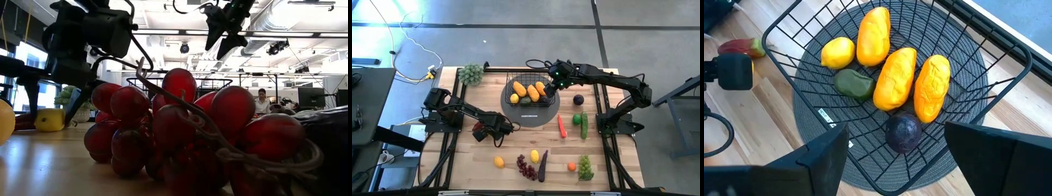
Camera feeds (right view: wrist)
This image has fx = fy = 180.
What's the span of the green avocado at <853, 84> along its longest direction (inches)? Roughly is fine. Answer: 3 inches
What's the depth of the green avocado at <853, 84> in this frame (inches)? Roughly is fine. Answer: 12 inches
